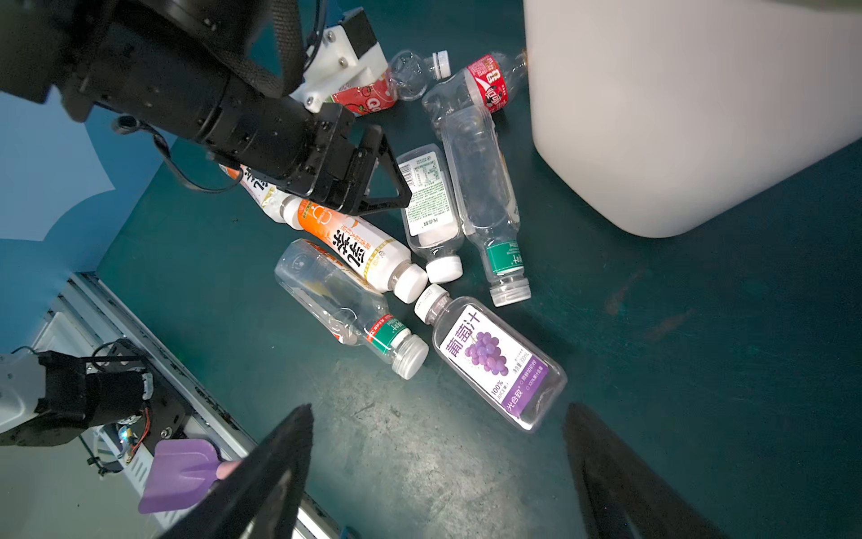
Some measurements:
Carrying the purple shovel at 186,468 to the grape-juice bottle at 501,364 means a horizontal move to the right in the frame.
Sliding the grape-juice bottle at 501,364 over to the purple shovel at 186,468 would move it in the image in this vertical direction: down.
